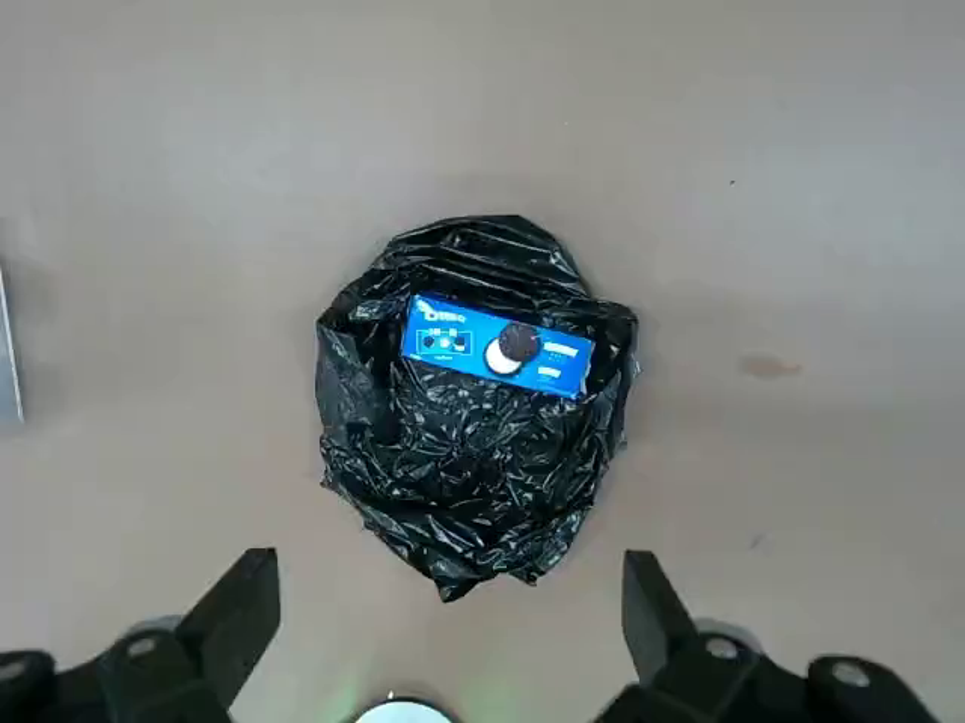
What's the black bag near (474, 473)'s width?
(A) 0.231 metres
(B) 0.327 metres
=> B
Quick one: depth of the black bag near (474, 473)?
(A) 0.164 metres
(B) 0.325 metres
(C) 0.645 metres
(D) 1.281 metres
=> C
